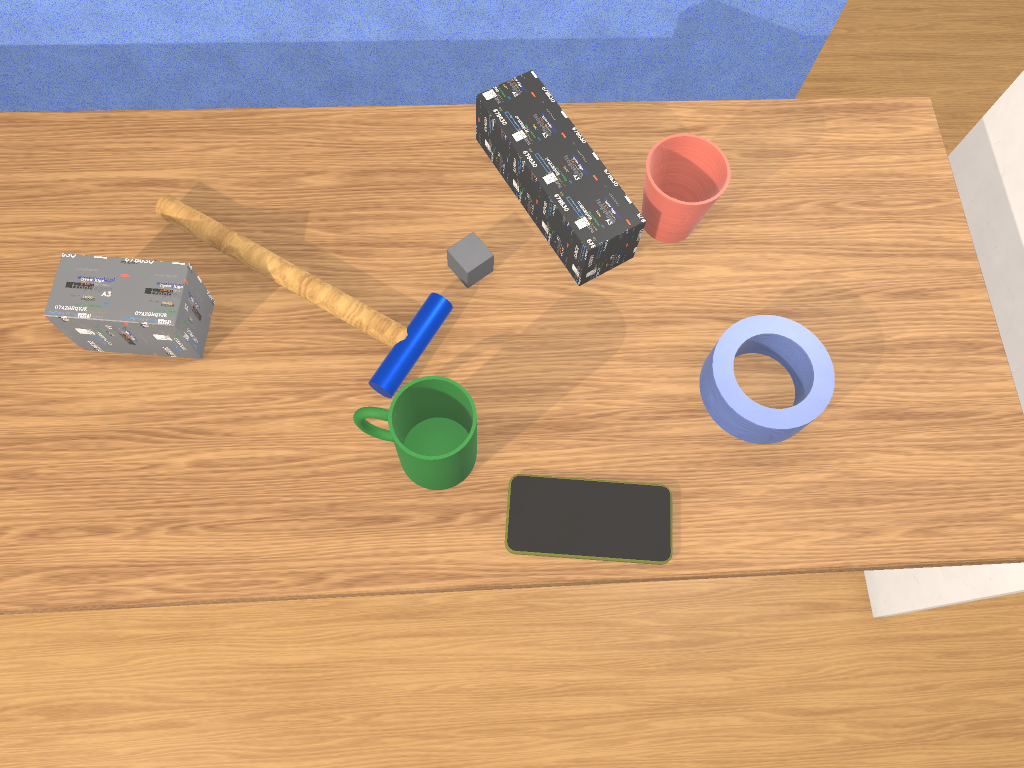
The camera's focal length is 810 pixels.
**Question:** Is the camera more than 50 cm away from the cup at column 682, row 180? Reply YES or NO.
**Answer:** YES

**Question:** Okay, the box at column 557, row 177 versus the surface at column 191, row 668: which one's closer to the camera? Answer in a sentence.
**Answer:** The box at column 557, row 177 is closest.

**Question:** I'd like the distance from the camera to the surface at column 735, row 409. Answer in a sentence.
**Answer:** The camera is 73.7 cm from the surface at column 735, row 409.

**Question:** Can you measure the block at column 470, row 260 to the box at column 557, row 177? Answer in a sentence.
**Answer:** My estimate is 11.8 cm.

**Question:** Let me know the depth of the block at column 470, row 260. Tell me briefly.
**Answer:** About 79.7 cm.

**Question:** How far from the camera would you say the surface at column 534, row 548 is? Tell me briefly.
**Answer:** Roughly 72.4 cm from the viewpoint.

